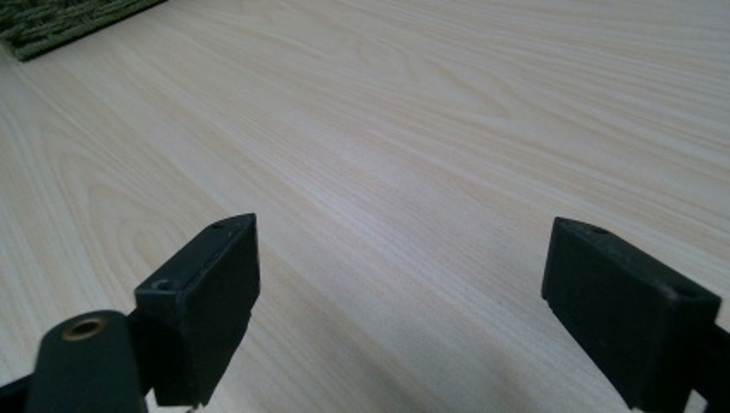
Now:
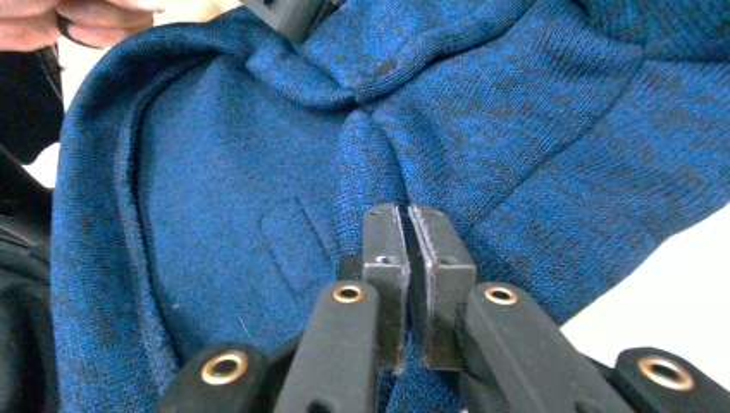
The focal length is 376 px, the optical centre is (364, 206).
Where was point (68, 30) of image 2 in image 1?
out of view
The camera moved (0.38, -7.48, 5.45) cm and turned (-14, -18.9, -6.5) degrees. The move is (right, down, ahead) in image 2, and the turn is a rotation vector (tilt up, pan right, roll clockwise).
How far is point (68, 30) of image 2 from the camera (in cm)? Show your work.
Match in image 1: out of view, so can't triangulate
Depth: about 19.1 cm
